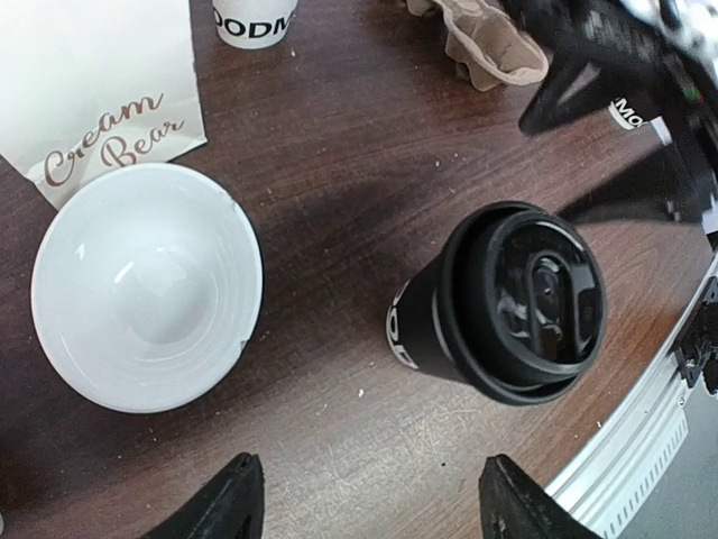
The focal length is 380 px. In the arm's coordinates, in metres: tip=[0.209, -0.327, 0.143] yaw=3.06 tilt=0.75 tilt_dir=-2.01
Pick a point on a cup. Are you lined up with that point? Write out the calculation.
Cup: at (494, 303)
Spot straight below the gripper: (304, 423)
Error right in the picture ≈ 0.052 m
Error up in the picture ≈ 0.054 m
Picture right, in the arm's axes = (cos(yaw), sin(yaw)) = (cos(3.06), sin(3.06)) = (-0.997, 0.082)
Picture up, in the arm's axes = (-sin(yaw), cos(yaw)) = (-0.082, -0.997)
Move = error right · picture right + error up · picture up = 0.052 · (-0.997, 0.082) + 0.054 · (-0.082, -0.997) = (-0.056, -0.050) m
New position = tip + move = (0.209, -0.327) + (-0.056, -0.050) = (0.153, -0.377) m
Length of the move = √((-0.056)² + (-0.050)²) = 0.075 m
Lined up (within 0.02 m)? 0.075 ≥ 0.02, so no
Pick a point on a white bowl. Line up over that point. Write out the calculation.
White bowl: at (146, 286)
Spot straight below the gripper: (304, 423)
Error right in the picture ≈ -0.098 m
Error up in the picture ≈ 0.072 m
Picture right, in the arm's axes = (cos(yaw), sin(yaw)) = (cos(3.06), sin(3.06)) = (-0.997, 0.082)
Picture up, in the arm's axes = (-sin(yaw), cos(yaw)) = (-0.082, -0.997)
Move = error right · picture right + error up · picture up = -0.098 · (-0.997, 0.082) + 0.072 · (-0.082, -0.997) = (0.092, -0.080) m
New position = tip + move = (0.209, -0.327) + (0.092, -0.080) = (0.301, -0.407) m
Length of the move = √(0.092² + (-0.080)²) = 0.122 m
Lined up before the move (within 0.02 m)? 0.122 ≥ 0.02, so no
